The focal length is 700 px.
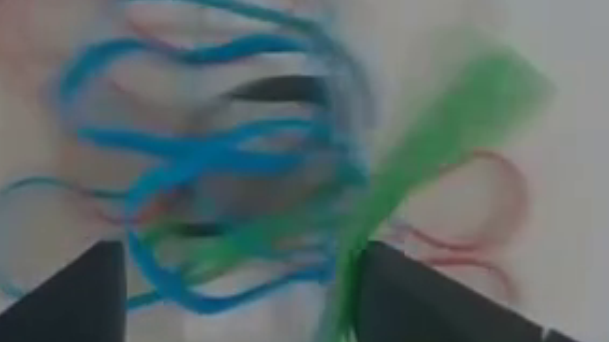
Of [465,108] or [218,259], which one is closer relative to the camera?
[218,259]

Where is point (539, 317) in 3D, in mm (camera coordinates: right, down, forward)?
(67, 43, 222)

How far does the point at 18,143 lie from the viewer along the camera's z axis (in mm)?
182

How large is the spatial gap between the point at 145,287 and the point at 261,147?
0.165ft

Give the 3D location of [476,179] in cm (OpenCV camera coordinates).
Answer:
(4.7, 0.2, 21.4)

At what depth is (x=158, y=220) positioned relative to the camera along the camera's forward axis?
18.8 centimetres

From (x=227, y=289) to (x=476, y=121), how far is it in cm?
8.6

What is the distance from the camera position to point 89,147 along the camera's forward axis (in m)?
0.19

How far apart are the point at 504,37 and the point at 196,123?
92 mm

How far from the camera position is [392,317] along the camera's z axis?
0.10 meters

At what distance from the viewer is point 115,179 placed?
7.39 inches

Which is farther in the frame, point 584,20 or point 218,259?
point 584,20

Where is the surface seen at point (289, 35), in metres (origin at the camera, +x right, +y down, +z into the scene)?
(-0.005, -0.038, 0.199)

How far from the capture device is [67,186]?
185 mm

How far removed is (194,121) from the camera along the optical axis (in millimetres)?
192

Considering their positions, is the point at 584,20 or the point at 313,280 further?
the point at 584,20

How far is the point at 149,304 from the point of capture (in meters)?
0.19

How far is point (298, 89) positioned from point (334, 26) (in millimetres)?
21

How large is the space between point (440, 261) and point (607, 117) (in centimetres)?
6.5

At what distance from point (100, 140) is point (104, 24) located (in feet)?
0.10

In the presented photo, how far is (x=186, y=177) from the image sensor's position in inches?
7.43
